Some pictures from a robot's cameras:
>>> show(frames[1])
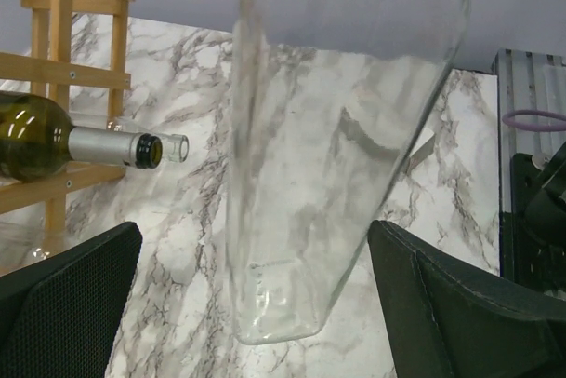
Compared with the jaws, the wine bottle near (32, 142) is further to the left in the image.
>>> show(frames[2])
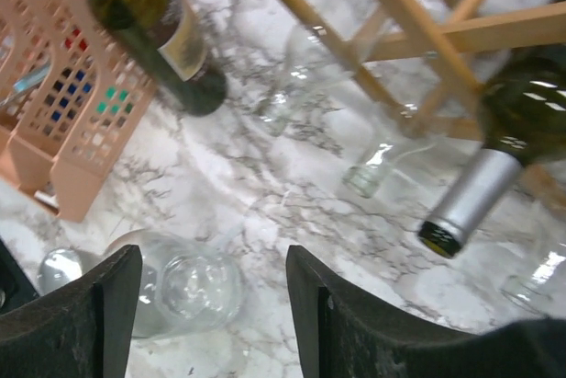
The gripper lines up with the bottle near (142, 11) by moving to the left.
